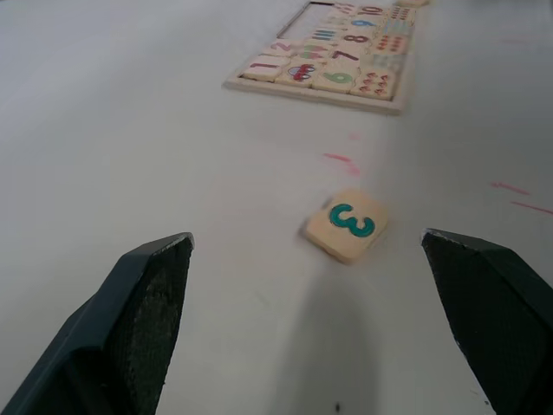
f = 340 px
Q: Depth-wise, point (361, 199) or point (304, 126): which comes first?
A: Point (361, 199).
Q: Distance from point (94, 318) to point (303, 203)? No need to be exact. Write numbers in words.
A: Twelve centimetres.
Q: So how much further back is point (303, 203) than point (121, 293), then? No need to be exact. Write numbers in words.
A: Eleven centimetres.
Q: How far away from the viewer does point (307, 206) sit? No need to be exact. Write numbers in words.
A: Seventeen centimetres.
Q: Need to know the nearer one: point (94, 318) or point (234, 365).
A: Point (94, 318).
Q: how far away is point (121, 293) from point (307, 206)
No need to be exact. Write numbers in words.
A: Eleven centimetres.
